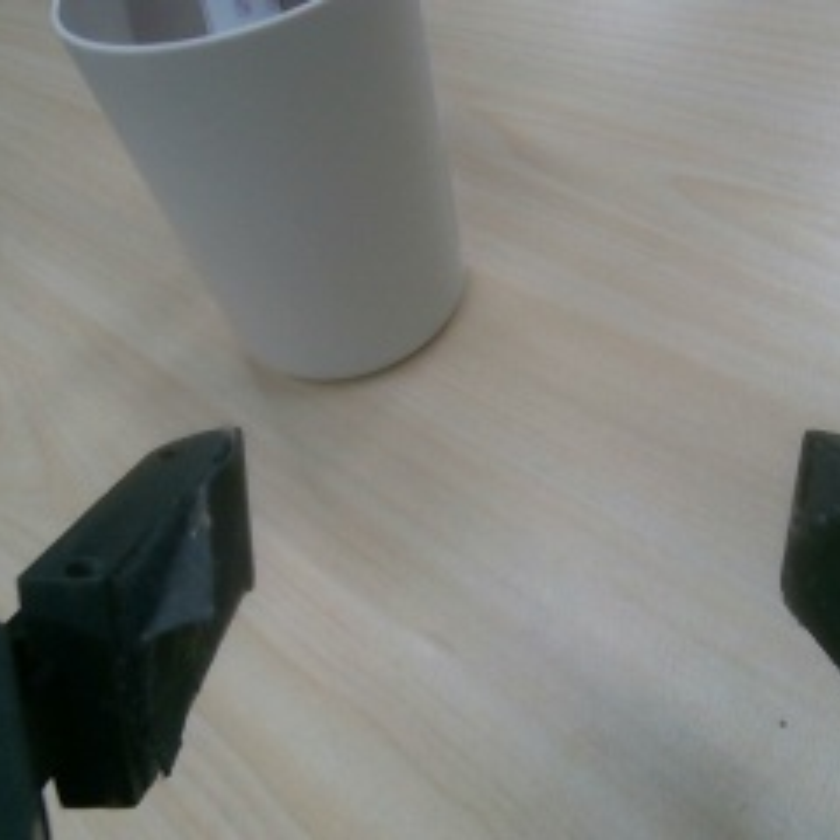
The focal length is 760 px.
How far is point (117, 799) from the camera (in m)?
0.069
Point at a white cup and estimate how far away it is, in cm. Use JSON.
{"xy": [285, 180], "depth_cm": 15.9}
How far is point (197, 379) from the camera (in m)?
0.222
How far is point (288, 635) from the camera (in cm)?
16.8
